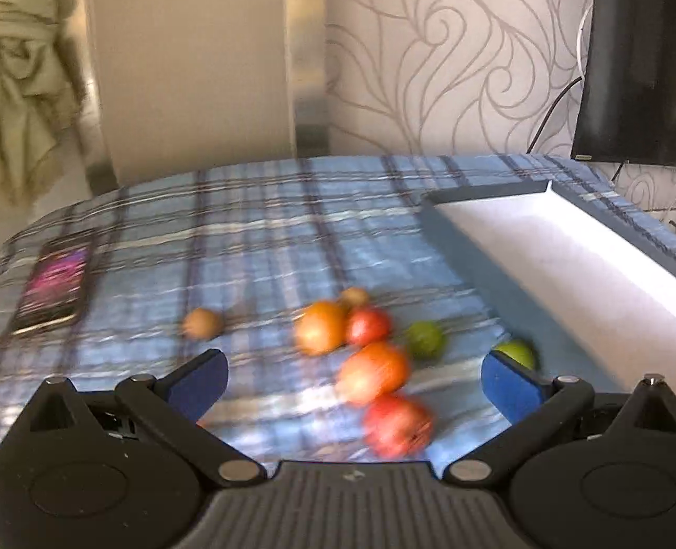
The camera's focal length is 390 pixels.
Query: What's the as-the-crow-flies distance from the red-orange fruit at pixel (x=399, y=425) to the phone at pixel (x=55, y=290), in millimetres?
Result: approximately 327 millimetres
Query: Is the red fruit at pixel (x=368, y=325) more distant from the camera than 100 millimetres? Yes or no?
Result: yes
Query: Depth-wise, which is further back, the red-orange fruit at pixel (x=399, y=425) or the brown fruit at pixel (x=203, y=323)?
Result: the brown fruit
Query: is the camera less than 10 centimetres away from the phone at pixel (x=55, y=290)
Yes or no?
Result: no
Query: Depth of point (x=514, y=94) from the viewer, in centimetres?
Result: approximately 60.7 centimetres
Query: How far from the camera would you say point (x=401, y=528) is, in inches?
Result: approximately 1.9 inches
